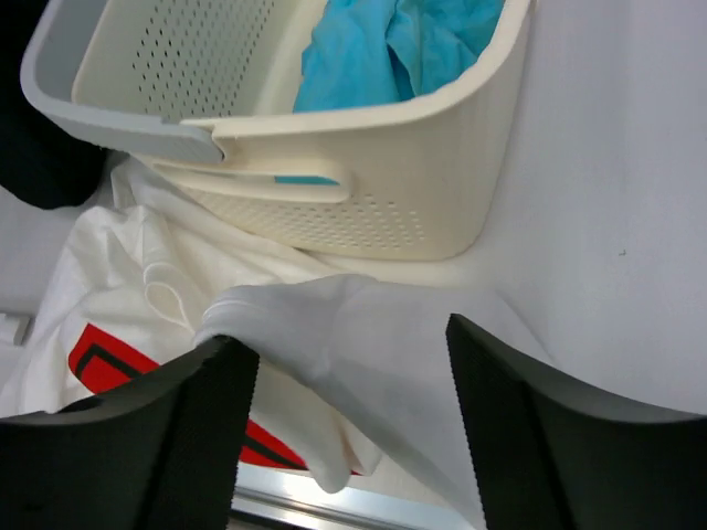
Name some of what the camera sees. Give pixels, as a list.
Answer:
- t-shirt [354,331]

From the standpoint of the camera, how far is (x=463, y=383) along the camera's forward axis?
133 mm

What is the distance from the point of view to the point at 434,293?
312mm

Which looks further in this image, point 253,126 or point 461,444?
point 461,444

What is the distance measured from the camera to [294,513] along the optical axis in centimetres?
30.6

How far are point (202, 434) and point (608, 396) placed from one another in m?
0.085

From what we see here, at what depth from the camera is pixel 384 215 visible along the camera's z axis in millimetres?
257

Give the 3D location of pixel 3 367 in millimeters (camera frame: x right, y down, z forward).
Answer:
(-348, 96, 420)

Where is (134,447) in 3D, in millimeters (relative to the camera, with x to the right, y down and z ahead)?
(-36, 28, 68)

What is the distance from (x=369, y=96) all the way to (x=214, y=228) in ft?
0.540

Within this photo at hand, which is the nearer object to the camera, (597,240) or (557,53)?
(597,240)

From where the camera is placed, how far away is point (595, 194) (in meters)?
0.326

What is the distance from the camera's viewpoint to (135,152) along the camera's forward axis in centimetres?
22.8

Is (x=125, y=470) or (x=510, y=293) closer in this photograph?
(x=125, y=470)

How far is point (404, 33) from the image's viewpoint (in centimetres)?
28.7

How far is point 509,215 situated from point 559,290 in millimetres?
69

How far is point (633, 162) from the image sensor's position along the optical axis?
1.073 ft

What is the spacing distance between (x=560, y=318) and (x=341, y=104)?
0.216 meters
